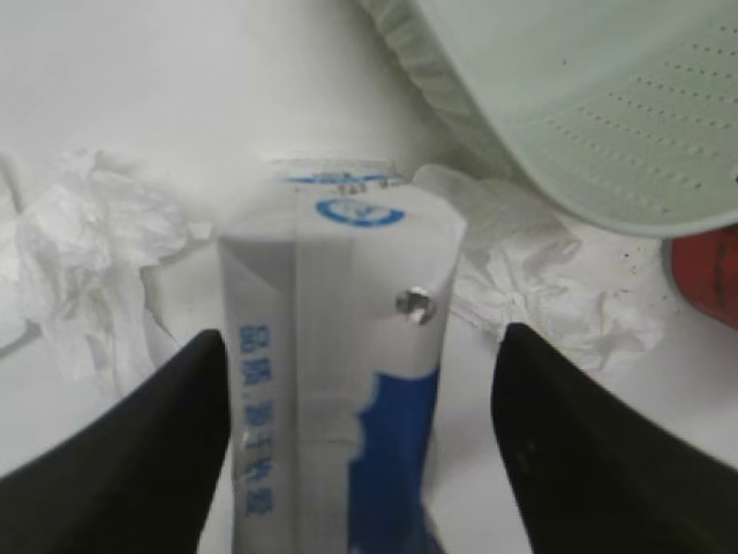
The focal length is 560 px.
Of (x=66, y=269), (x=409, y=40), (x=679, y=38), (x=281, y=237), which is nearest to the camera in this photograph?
(x=281, y=237)

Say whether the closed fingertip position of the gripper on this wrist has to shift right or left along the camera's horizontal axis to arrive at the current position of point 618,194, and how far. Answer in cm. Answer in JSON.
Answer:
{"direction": "right", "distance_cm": 5.1}

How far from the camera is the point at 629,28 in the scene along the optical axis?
176 mm

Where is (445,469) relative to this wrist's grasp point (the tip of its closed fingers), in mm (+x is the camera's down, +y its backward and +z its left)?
(54, -92, -29)

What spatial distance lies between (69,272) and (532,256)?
0.14 metres

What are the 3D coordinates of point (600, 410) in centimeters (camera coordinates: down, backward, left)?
(2.4, -8.7, -3.5)

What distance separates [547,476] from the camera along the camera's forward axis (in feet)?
0.31

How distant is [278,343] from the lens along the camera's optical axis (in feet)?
0.28

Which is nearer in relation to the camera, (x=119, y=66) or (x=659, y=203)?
(x=659, y=203)

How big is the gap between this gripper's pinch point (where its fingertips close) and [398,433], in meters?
0.03

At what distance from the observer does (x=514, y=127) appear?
0.565 feet

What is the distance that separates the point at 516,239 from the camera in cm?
16.9

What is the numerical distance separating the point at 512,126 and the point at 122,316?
0.13m

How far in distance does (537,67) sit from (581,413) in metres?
0.12

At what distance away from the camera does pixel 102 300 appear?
0.17 metres

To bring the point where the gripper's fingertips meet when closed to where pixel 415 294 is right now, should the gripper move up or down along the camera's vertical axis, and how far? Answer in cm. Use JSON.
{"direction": "up", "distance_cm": 2.0}

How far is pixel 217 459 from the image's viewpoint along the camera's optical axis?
0.361 ft

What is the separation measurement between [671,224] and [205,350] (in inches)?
3.42

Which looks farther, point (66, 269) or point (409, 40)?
point (66, 269)

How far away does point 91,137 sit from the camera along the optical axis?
0.571 feet

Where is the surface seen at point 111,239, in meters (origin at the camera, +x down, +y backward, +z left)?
(-0.004, -0.153, 0.070)

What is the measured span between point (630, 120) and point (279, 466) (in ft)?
0.40

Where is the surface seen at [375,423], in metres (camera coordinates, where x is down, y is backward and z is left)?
(0.026, -0.088, -0.001)

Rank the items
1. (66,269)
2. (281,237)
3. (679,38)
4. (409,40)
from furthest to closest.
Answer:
(679,38)
(66,269)
(409,40)
(281,237)

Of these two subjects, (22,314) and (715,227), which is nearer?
(715,227)

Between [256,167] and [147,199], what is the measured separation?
3.8 centimetres

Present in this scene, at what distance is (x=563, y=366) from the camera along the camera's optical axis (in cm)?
10.1
